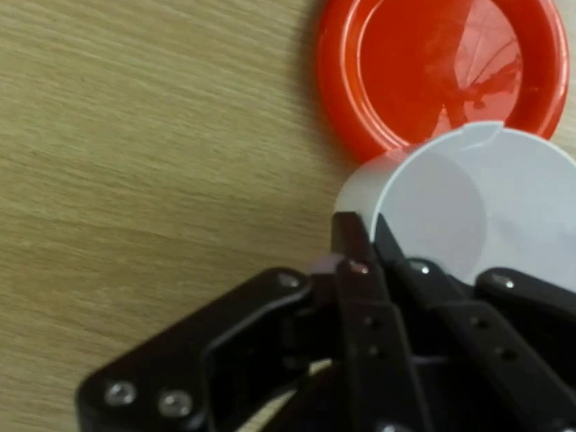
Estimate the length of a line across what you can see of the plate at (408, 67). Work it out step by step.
Real size ≈ 13.2 cm
Edges: (314, 58), (562, 25)
Apparent size = sqrt((562 - 314)^2 + (58 - 25)^2) = 250 px
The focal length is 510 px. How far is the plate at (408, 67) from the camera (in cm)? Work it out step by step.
Distance = focal length * real size / apparent size = 510 * 13.2 / 250 = 26.9 cm
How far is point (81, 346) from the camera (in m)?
0.230
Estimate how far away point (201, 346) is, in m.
0.096
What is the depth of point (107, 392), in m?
0.085
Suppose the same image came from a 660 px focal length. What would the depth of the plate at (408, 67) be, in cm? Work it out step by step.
Distance = focal length * real size / apparent size = 660 * 13.2 / 250 = 34.8 cm
